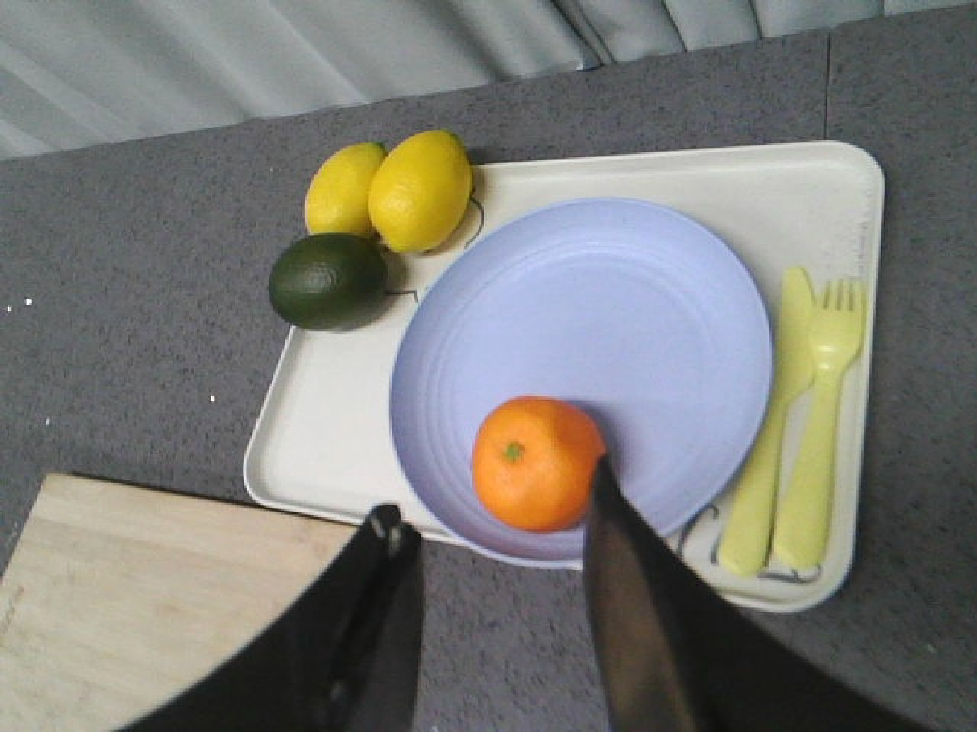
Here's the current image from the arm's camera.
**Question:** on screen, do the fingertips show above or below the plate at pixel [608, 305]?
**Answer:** Below.

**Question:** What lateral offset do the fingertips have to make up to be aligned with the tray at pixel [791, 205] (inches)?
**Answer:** Right 6.7 in.

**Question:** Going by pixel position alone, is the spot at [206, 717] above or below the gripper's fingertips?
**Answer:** Below.

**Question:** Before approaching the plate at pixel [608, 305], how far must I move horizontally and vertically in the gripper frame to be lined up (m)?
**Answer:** Right 0.071 m, then down 0.066 m.

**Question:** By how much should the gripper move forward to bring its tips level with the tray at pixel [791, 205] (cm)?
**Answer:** 33.8 cm.

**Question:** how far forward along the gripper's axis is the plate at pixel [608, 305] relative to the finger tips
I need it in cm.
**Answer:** 34.1 cm.

